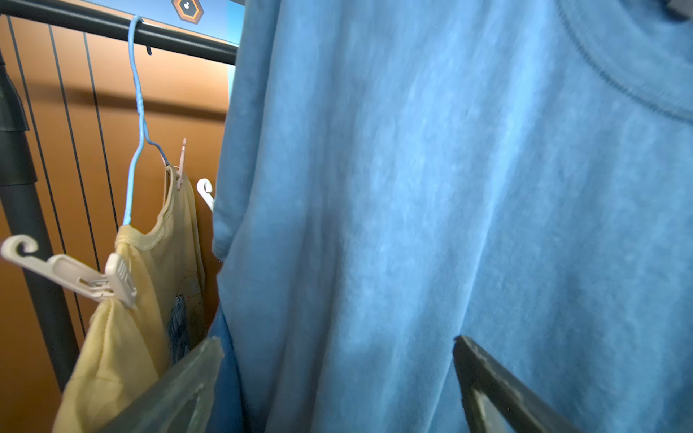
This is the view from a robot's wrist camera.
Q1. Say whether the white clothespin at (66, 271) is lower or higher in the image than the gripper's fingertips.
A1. Higher.

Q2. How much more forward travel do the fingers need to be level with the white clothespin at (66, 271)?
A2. 5.0cm.

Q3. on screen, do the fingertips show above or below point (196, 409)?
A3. Above.

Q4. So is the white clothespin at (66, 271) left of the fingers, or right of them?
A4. Left.

